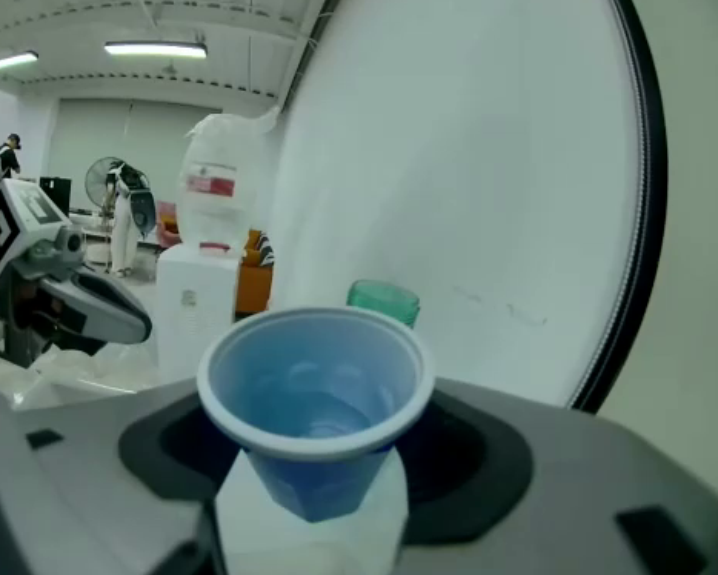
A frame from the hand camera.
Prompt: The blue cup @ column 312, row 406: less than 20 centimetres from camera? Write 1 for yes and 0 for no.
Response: 1

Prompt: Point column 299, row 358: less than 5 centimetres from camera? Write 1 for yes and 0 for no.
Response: 0

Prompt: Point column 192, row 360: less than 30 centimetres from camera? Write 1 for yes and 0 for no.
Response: 0

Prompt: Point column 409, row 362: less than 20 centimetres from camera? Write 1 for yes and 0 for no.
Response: 1

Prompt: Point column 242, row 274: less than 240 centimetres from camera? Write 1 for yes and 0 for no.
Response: 1

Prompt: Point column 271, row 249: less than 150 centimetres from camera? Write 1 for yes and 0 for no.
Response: 0

